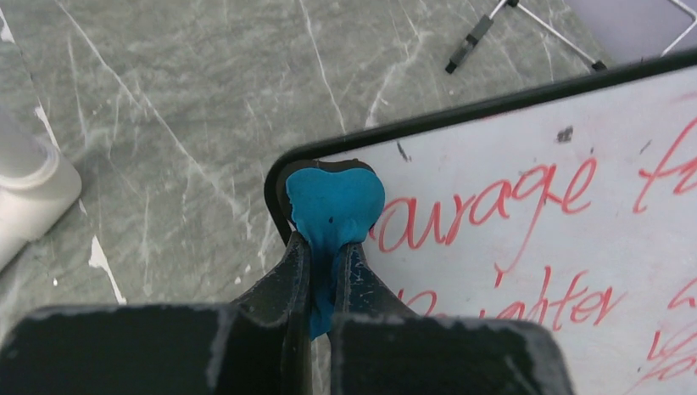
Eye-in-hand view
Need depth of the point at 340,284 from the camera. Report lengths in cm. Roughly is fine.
The depth is 9 cm.
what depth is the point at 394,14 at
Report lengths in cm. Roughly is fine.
The camera is 40 cm from the point at 394,14.
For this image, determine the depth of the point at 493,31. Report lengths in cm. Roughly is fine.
Roughly 43 cm.
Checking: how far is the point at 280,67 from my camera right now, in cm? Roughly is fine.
Maybe 33 cm.
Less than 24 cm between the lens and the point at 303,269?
yep
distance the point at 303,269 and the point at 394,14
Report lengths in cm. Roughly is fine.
37 cm
